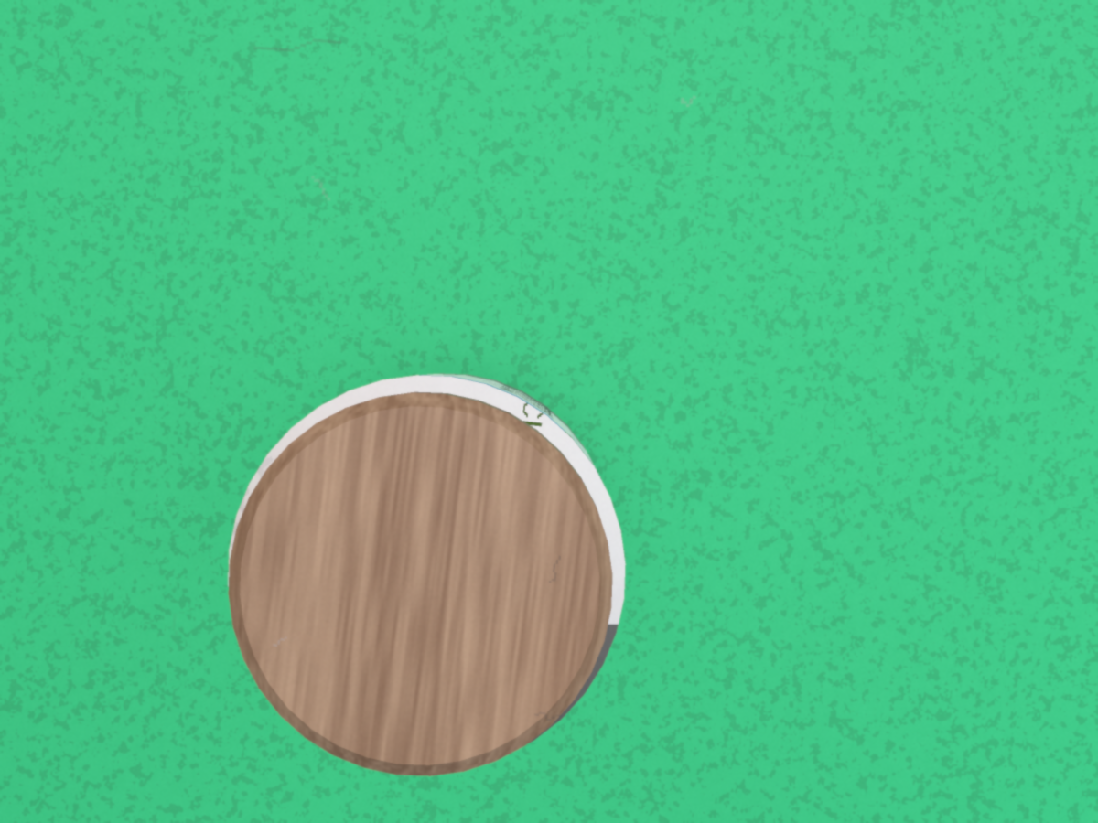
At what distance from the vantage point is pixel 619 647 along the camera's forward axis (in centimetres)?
45.7

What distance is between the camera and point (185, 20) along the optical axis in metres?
0.454

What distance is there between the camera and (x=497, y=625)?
0.343 m

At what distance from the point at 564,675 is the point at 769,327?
0.433 feet

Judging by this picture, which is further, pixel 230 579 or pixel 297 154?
pixel 297 154

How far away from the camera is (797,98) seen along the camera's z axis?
455mm

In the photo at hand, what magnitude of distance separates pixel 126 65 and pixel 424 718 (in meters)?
0.172

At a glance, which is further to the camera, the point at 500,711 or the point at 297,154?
the point at 297,154

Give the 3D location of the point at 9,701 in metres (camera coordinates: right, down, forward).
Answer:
(-0.108, 0.058, 0.457)

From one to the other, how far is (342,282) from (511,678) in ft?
0.441

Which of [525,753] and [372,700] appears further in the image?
[525,753]

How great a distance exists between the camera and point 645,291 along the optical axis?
455 millimetres

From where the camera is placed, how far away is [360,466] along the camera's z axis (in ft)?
1.125

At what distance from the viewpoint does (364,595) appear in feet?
1.127

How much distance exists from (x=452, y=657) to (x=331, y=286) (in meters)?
0.131

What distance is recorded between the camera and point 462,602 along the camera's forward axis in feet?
1.127

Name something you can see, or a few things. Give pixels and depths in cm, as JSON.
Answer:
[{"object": "jar", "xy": [425, 573], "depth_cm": 34.3}]

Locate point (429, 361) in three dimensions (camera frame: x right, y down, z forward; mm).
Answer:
(-24, -10, 456)
